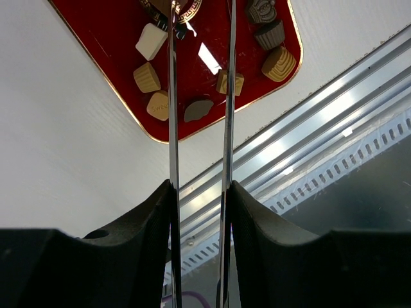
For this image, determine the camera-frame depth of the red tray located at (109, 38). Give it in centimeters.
21.8 cm

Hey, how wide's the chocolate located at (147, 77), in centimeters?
2.0 cm

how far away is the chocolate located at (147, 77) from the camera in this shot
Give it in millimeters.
223 mm

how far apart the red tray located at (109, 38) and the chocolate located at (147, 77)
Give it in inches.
1.8 in

